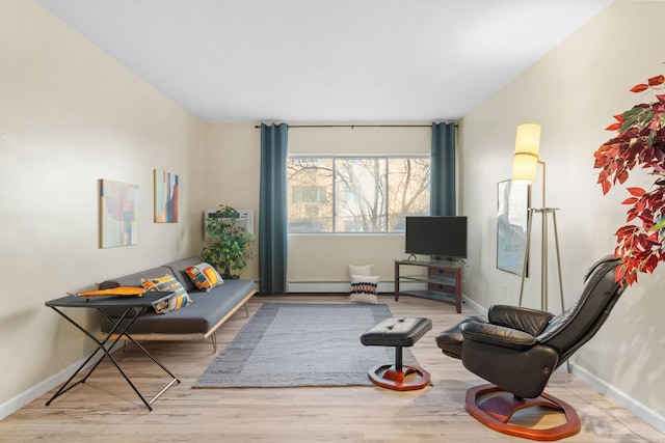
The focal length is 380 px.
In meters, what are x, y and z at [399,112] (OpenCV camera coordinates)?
(0.96, -1.56, 5.36)

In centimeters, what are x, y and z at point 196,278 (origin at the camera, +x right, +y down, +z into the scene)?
(-159, 67, 442)

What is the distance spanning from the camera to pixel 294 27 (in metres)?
2.99

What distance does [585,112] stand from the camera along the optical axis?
288 cm

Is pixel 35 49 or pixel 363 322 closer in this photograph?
pixel 35 49

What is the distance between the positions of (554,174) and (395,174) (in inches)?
117

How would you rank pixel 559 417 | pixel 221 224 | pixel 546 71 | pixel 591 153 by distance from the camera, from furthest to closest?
pixel 221 224
pixel 546 71
pixel 591 153
pixel 559 417

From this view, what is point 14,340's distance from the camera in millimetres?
2453

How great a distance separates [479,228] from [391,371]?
9.50 feet

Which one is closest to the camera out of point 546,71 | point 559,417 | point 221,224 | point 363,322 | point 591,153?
point 559,417

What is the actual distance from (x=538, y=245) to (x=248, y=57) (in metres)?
3.25

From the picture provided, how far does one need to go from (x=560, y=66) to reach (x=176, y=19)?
316 centimetres

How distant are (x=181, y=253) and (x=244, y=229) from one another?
3.34 feet

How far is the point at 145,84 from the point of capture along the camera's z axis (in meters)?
4.14

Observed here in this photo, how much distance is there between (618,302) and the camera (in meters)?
2.56

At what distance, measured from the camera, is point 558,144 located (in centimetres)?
322

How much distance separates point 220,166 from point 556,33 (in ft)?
15.4

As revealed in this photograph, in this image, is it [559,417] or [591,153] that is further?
[591,153]

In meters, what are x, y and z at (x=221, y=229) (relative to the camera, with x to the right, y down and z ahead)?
(-1.60, 0.12, 5.44)

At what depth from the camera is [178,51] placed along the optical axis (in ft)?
11.2

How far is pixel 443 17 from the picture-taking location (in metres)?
2.82

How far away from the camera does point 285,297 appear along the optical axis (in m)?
5.86

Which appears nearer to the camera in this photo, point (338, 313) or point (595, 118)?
point (595, 118)
